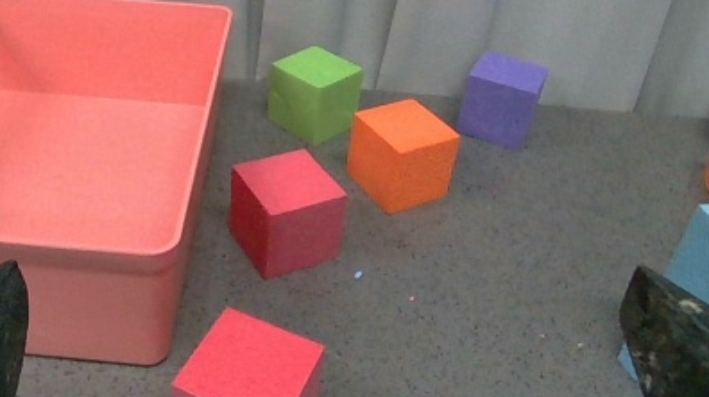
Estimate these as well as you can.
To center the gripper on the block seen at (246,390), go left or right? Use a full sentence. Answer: In the photo, the block seen at (246,390) is found to the left of the gripper.
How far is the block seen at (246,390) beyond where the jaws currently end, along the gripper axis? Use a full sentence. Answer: Counting only the direction the gripper points, the block seen at (246,390) is ahead of the jaw tips by 16.6 cm.
